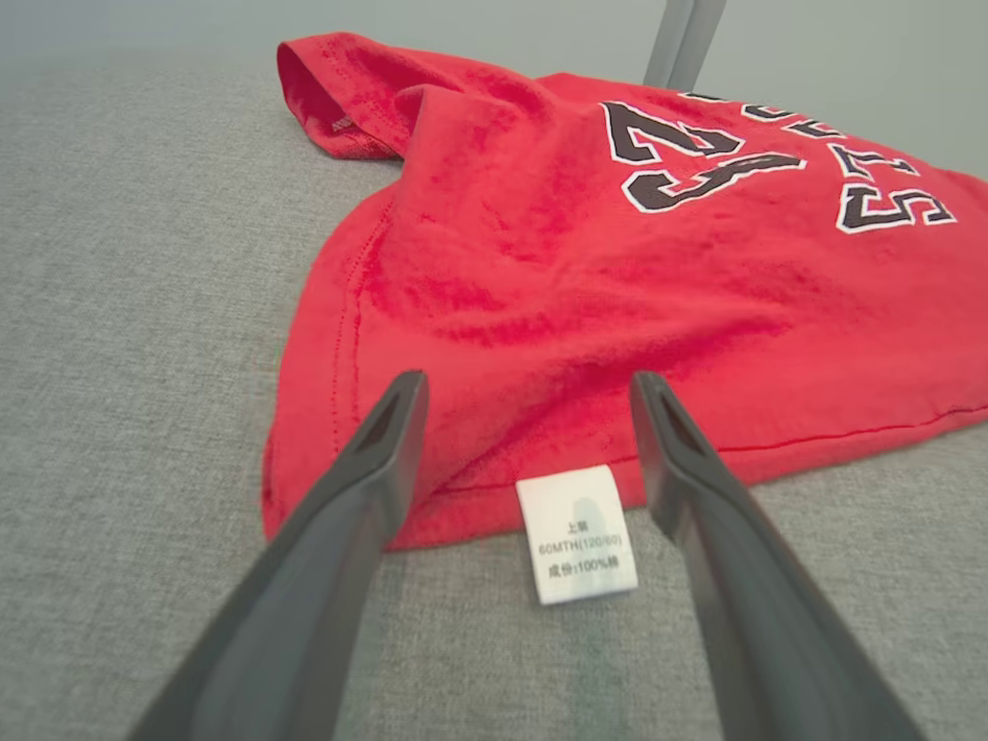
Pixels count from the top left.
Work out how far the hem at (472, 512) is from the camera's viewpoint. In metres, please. ~0.132 m
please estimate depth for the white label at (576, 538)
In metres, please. ~0.126 m
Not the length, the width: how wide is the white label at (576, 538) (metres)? ~0.025 m
